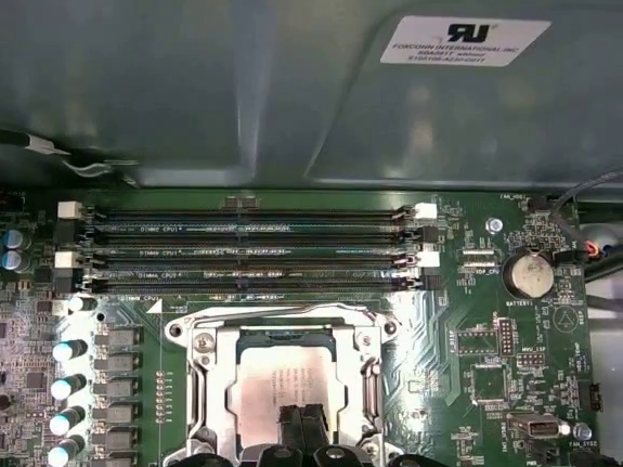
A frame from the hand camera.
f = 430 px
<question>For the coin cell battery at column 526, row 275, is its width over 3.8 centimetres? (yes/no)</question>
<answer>No.</answer>
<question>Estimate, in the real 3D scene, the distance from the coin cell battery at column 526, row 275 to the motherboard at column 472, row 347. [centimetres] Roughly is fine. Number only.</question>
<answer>4</answer>
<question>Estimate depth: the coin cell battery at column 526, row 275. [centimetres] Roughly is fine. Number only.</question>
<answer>20</answer>
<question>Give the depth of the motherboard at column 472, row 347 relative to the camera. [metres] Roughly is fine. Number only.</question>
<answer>0.20</answer>
